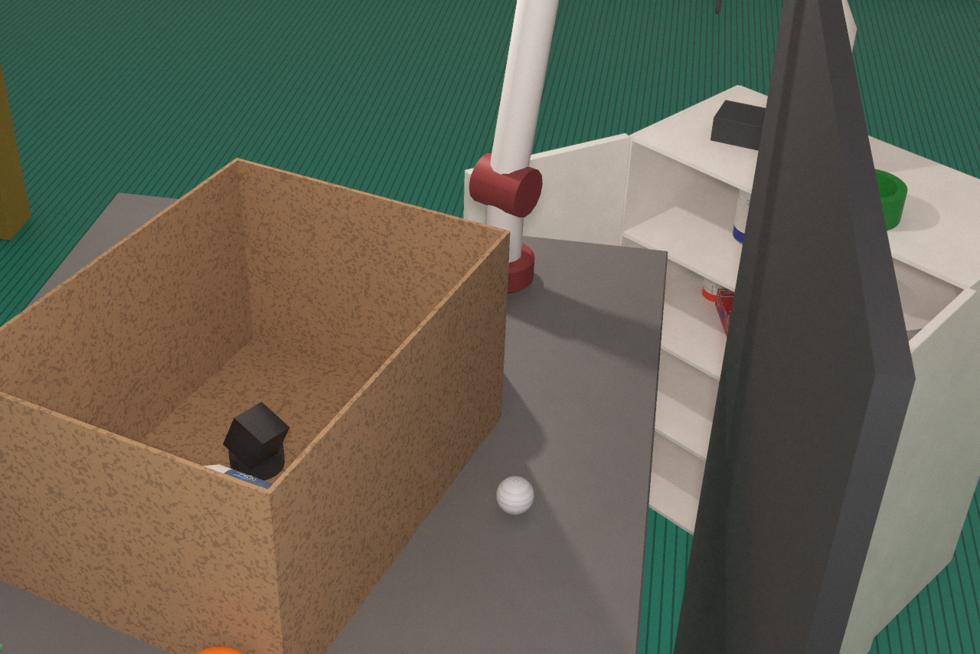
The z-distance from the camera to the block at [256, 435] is 1.176 m.
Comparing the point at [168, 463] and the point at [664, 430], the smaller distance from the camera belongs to the point at [168, 463].
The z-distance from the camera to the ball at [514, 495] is 1.174 m.
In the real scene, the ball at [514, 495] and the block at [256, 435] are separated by 0.242 m, point to point.
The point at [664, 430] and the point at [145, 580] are 1.391 m apart.
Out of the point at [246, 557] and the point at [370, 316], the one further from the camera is the point at [370, 316].
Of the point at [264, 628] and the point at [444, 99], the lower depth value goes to the point at [264, 628].
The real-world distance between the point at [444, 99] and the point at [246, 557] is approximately 2.958 m.
